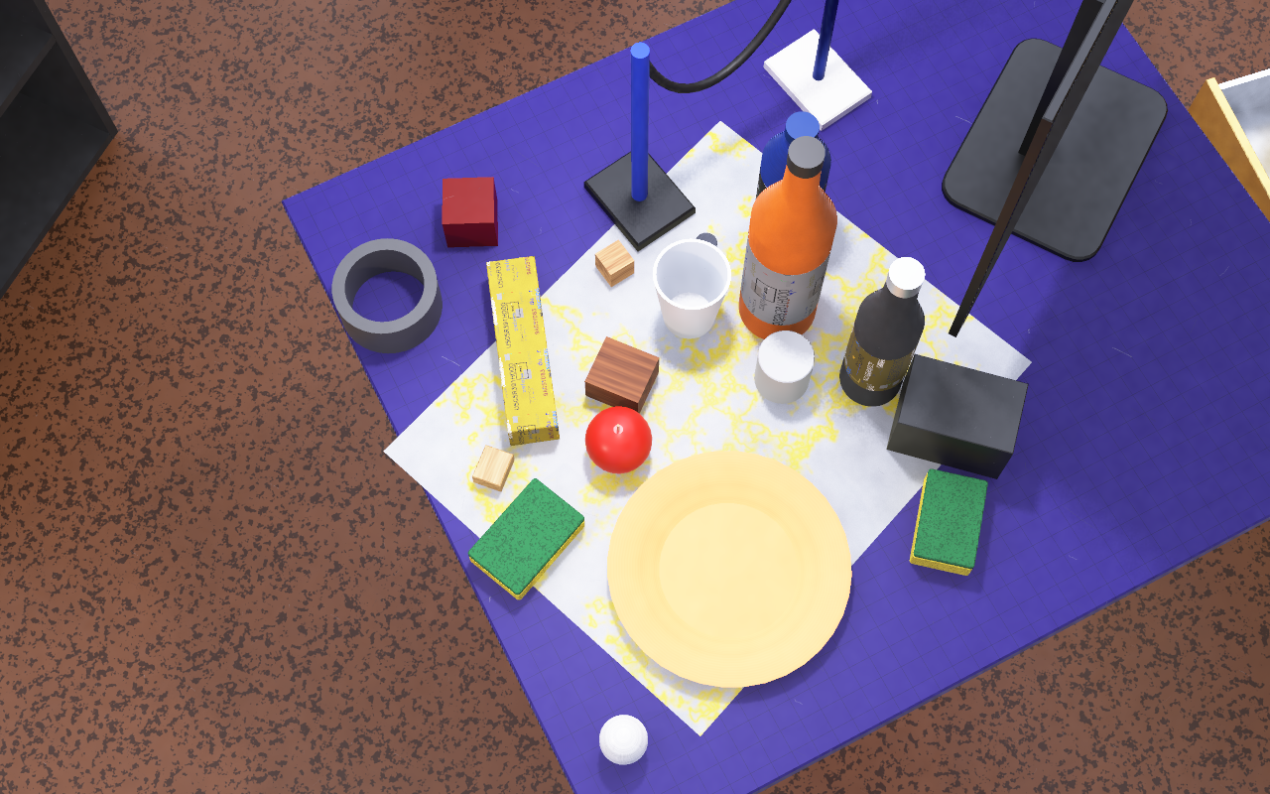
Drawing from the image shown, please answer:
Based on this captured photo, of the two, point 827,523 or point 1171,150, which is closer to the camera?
point 827,523

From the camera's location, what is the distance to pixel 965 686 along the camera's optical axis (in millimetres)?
2282

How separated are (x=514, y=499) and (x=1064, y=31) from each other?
30.26 inches

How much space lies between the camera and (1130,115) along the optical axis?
5.563ft

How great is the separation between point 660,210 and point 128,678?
112.0 centimetres

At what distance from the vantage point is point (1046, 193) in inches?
65.47

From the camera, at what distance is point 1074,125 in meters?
1.691

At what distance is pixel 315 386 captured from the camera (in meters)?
2.444

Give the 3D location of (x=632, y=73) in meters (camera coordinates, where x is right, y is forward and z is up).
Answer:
(-0.002, 1.444, 0.281)

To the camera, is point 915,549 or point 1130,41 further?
point 1130,41

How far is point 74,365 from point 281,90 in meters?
0.542

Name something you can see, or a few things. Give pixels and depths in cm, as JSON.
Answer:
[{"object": "block", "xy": [621, 375], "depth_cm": 156.1}, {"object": "cylinder", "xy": [784, 366], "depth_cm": 154.4}]

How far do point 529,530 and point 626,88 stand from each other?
49.2cm

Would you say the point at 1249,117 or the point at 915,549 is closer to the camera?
the point at 915,549

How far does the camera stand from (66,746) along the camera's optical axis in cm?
225.2

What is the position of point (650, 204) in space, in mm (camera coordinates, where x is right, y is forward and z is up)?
(15, 1652, 191)

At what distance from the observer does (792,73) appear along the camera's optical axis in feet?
5.603

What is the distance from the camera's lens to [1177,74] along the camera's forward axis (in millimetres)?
2639
